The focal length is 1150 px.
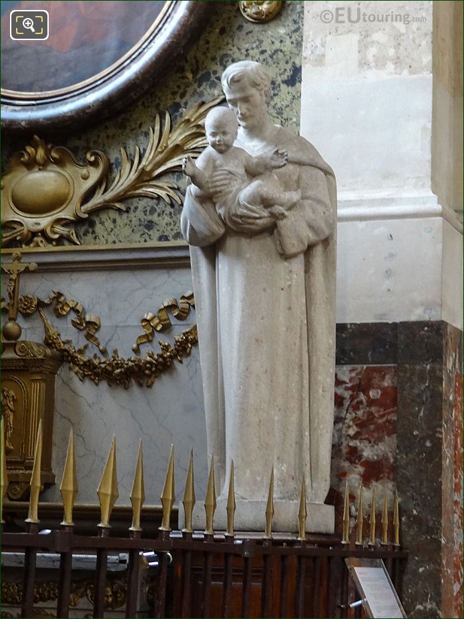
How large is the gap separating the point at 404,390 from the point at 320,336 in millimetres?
602

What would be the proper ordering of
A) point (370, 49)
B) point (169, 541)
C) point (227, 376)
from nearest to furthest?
1. point (169, 541)
2. point (227, 376)
3. point (370, 49)

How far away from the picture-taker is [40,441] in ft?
7.91

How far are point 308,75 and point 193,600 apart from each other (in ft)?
7.91

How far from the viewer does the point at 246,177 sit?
388cm

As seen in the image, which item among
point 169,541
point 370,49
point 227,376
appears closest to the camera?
point 169,541

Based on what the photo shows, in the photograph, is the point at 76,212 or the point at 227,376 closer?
the point at 227,376

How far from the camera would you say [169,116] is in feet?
17.2

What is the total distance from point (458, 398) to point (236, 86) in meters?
1.55

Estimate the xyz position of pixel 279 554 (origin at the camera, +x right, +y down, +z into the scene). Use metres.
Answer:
(0.14, 0.70, 3.27)

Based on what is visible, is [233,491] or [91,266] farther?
[91,266]

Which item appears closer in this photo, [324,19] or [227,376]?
[227,376]

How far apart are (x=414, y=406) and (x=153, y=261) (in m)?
1.40

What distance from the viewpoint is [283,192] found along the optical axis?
153 inches

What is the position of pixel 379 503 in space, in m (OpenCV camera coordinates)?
(0.57, 0.75, 4.41)

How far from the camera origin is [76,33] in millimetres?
5492

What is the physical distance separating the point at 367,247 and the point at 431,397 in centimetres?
67

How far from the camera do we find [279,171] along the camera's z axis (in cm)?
393

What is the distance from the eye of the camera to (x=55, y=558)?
151 inches

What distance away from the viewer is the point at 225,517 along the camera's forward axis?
3.70 m

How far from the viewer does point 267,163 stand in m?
3.90

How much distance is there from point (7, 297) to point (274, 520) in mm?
2142

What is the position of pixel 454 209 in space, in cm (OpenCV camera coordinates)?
(96, -43, 494)
